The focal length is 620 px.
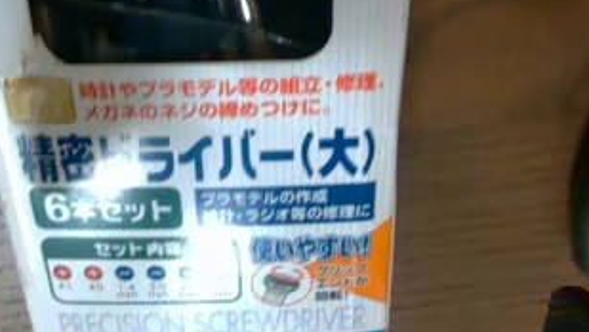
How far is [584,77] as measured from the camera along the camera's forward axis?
0.437 feet

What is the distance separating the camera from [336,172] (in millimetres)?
112

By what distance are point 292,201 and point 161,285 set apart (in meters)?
0.032

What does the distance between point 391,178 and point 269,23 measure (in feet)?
0.120

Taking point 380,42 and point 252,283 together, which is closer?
point 380,42

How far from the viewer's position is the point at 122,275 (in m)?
0.122

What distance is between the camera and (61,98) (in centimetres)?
10.2

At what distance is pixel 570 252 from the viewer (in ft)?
0.512

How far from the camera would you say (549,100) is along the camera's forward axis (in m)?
0.135

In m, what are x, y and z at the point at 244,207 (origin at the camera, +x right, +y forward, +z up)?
(-0.009, 0.115, -0.007)

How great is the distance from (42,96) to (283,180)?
44 mm

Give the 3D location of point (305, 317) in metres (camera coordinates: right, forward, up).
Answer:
(0.002, 0.130, -0.031)

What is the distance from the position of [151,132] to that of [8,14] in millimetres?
30

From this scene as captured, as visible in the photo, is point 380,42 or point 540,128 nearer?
point 380,42

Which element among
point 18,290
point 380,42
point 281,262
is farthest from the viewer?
point 18,290

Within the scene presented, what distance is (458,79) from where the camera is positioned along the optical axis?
0.131 metres

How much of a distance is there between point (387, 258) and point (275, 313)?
26mm

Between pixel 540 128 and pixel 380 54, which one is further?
pixel 540 128

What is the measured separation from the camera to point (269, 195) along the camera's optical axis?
11.4cm

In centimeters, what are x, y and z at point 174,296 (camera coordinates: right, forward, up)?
(-2.4, 12.5, -2.6)

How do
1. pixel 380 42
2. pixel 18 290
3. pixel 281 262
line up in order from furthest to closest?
pixel 18 290 > pixel 281 262 > pixel 380 42

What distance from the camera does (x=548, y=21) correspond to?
0.126 m

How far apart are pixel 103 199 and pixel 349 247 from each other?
4.7 cm
